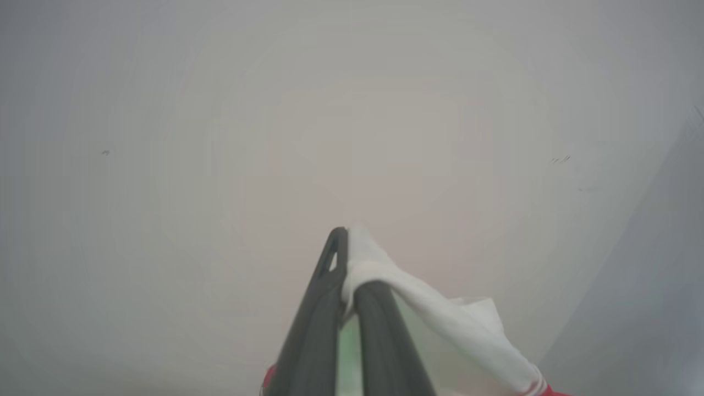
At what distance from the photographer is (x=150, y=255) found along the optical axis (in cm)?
30.9
